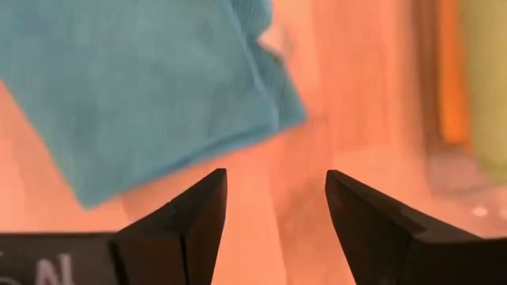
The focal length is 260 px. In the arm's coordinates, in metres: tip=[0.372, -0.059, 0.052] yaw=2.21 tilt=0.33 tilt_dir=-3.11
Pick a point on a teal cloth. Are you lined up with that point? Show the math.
Teal cloth: pixel (148, 86)
Where the gripper would land: (253, 164)
Offset right in the picture: about -0.062 m
Offset up in the picture: about 0.047 m
Picture right, in the arm's axes = (cos(yaw), sin(yaw)) = (cos(2.21), sin(2.21)) = (-0.597, 0.803)
Picture up, in the arm's axes = (-sin(yaw), cos(yaw)) = (-0.803, -0.597)
Move = offset right * picture right + offset up * picture up = -0.062 * (-0.597, 0.803) + 0.047 * (-0.803, -0.597) = (-0.001, -0.078) m
New position = tip + move = (0.372, -0.059) + (-0.001, -0.078) = (0.371, -0.137) m
Distance to move = sqrt((-0.001)^2 + (-0.078)^2) = 0.078 m
Lined up (within 0.02 m)? 0.078 >= 0.02, so no
